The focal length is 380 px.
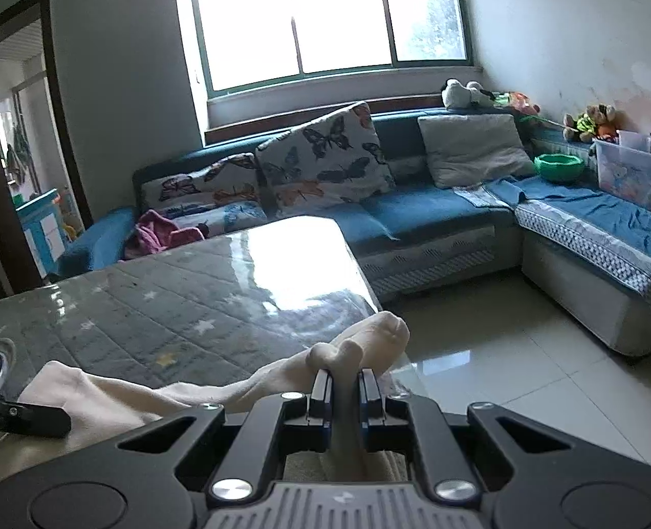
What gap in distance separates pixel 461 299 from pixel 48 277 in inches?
124.76

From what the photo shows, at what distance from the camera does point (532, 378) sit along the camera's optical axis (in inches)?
41.31

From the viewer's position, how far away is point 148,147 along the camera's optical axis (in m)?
1.891

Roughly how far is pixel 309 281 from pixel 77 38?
2222mm

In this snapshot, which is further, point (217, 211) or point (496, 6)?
point (496, 6)

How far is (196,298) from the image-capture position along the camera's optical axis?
0.446m

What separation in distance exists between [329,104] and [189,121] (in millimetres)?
1046

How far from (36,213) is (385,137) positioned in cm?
291.1

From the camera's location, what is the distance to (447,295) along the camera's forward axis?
61.89 inches

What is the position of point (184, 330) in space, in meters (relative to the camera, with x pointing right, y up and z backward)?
(-0.152, -0.069, -0.384)

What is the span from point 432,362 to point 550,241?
665mm

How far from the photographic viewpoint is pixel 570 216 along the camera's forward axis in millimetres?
1221

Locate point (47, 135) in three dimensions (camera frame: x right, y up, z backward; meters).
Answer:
(-3.240, 1.554, -3.365)

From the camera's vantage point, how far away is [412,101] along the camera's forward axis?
227.4 centimetres

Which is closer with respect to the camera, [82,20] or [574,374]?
[574,374]

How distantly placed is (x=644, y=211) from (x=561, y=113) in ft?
3.283

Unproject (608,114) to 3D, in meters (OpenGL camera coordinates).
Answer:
(1.401, 0.786, -1.408)

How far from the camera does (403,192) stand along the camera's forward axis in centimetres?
182.4

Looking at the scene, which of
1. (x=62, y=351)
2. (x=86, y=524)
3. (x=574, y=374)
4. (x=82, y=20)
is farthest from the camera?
(x=82, y=20)

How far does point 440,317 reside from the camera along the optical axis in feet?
4.726

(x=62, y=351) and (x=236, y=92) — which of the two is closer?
(x=62, y=351)

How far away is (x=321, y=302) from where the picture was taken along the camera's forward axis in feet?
1.272

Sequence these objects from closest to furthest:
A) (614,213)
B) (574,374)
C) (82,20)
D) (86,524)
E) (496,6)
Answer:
(86,524), (574,374), (614,213), (82,20), (496,6)
